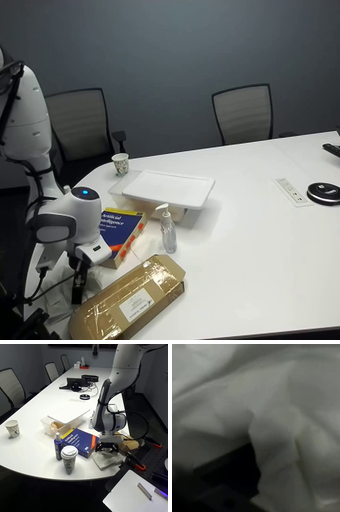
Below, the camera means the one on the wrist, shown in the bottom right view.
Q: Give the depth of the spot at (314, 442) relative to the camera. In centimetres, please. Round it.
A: 13 centimetres, roughly.
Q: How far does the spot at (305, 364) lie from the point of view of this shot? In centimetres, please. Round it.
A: Approximately 13 centimetres.
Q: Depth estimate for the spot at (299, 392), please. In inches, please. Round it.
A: Close to 5 inches.
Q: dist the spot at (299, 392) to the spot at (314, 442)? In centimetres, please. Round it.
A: Just about 2 centimetres.
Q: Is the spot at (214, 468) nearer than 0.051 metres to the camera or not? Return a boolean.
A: False
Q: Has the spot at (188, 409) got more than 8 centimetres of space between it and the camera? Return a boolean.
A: True
